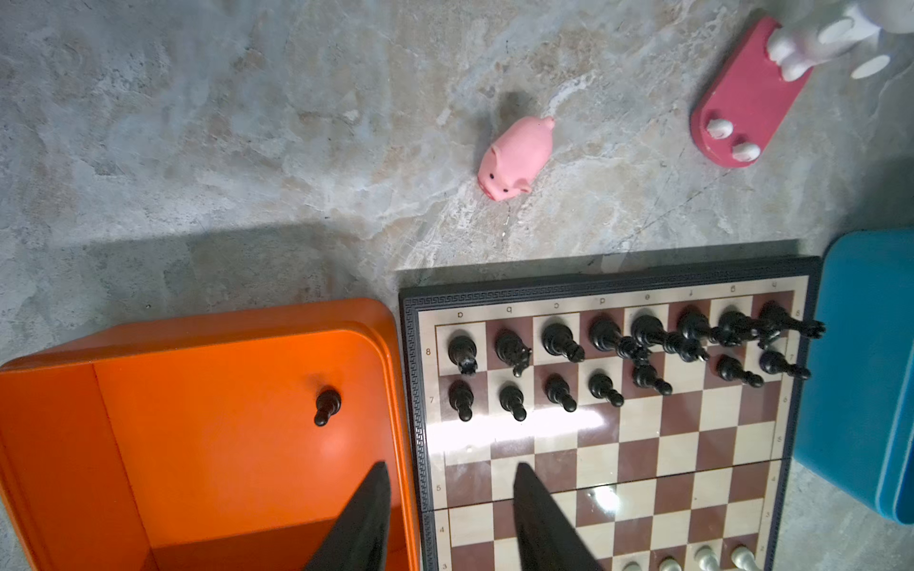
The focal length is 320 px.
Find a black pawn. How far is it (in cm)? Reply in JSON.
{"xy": [328, 399], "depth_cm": 20.7}
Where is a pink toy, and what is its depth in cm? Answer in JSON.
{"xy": [519, 153], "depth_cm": 17.5}
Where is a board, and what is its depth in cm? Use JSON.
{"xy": [661, 474], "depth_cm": 23.9}
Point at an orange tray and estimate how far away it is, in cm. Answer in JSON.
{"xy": [169, 462], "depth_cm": 21.1}
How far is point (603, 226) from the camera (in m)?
0.22
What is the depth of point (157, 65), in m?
0.17
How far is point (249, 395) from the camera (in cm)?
20.8
